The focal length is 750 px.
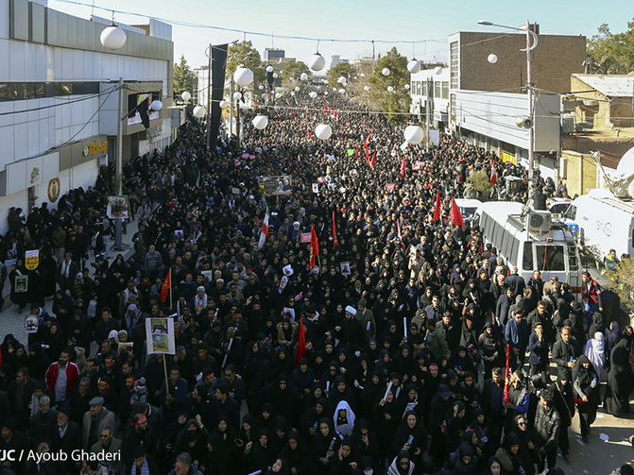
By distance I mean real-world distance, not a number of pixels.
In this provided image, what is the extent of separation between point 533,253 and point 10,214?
39.6ft

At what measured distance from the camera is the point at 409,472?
24.8ft

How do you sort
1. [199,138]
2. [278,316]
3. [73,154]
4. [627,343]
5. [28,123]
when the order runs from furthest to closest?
1. [199,138]
2. [73,154]
3. [28,123]
4. [278,316]
5. [627,343]

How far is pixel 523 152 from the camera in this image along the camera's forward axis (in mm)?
33785

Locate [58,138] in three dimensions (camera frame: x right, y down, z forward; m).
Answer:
(-8.19, -3.14, 23.63)

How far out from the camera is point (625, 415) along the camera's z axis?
10.4 metres

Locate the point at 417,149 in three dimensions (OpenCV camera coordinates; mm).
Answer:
(5275, -4628, 39346)

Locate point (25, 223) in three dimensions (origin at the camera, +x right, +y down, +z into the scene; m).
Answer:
(-7.90, -0.38, 20.24)

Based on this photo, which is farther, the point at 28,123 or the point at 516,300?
the point at 28,123

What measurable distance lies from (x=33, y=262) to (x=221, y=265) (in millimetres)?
3415

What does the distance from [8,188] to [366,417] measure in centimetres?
1316

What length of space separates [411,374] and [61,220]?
10994mm

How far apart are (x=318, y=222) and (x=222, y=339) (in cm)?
930

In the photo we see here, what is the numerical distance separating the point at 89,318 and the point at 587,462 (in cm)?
708

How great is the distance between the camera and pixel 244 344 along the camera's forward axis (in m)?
11.1

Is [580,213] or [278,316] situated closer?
[278,316]

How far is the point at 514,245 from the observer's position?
14.9 meters

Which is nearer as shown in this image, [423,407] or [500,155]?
[423,407]

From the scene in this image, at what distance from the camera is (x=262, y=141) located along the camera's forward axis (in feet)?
151

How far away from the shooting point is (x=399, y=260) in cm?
1484

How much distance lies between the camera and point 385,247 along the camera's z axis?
53.9 feet

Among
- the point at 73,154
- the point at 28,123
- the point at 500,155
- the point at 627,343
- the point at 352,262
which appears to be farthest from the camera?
the point at 500,155

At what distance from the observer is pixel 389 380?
9056 mm
